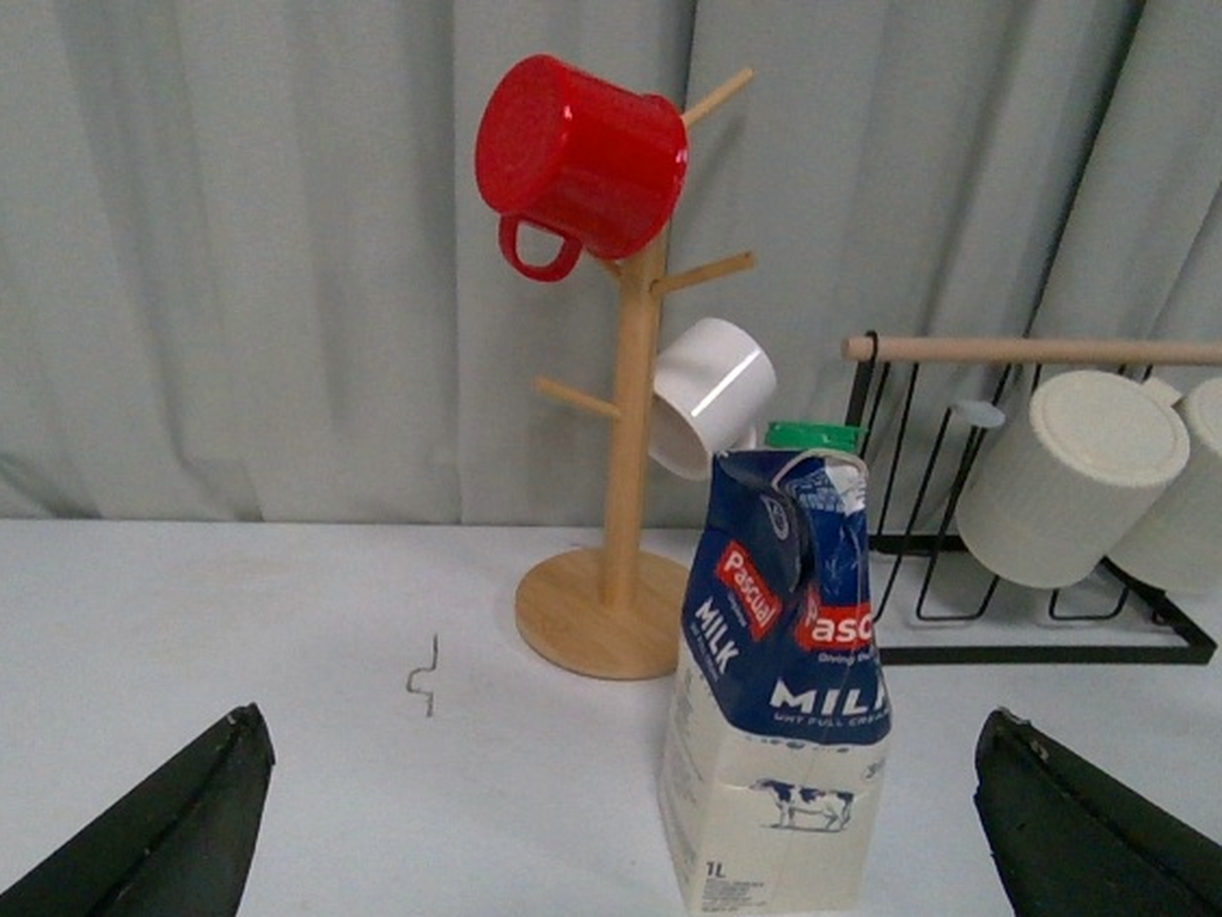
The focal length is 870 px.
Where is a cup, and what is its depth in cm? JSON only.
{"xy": [579, 157], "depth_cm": 34.2}
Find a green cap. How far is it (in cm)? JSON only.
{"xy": [785, 434], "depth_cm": 30.2}
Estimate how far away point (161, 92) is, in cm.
45.9
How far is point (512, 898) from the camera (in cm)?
37.4
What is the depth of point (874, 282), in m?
0.521
